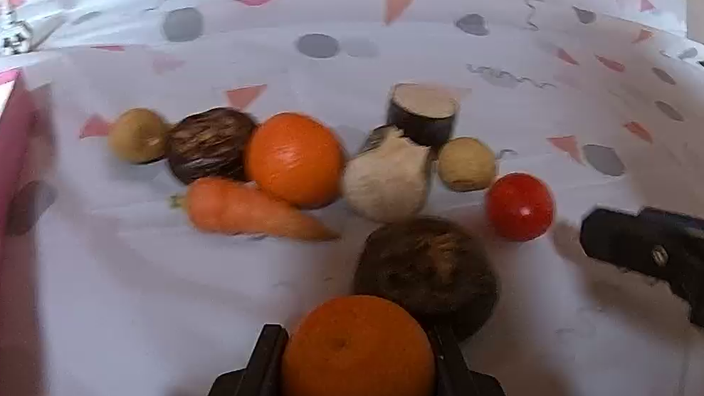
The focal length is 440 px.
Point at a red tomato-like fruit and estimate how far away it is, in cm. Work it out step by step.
Location: (518, 204)
Edges: (504, 176), (535, 237)
Apparent span = √((535 - 504)² + (237 - 176)²) = 68 px
True span ≈ 2.8 cm
Distance from the camera = focal length · true span / apparent span = 440 · 2.8 / 68 = 18.1 cm
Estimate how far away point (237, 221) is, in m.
0.154
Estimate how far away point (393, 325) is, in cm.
10.2
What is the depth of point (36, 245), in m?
0.141
